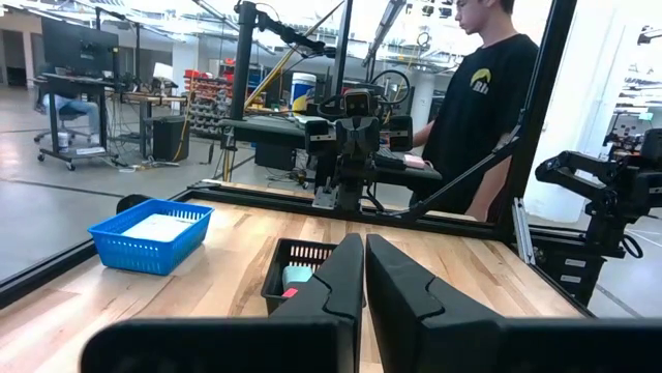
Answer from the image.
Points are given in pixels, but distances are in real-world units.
Question: Kindly provide the distance between point (198, 277) and point (403, 288).
Answer: 51.9 cm

Question: Identify whichever of point (85, 94) and point (184, 293) lies farther from the camera.
Answer: point (85, 94)

Question: Point (524, 257): less than 100 cm from camera? (Y/N)
Answer: Y

Question: Which of point (354, 118) or point (119, 292) is the shorter distance from the camera?
Answer: point (119, 292)

Question: Could you estimate how far point (403, 288) is from the camera?
Answer: 6.9 cm

Question: Looking at this photo, what's the depth of point (198, 277)?
Answer: 52.1 cm

Question: What's the length of the vector from point (184, 293) to point (85, 94)?
Answer: 381.9 cm

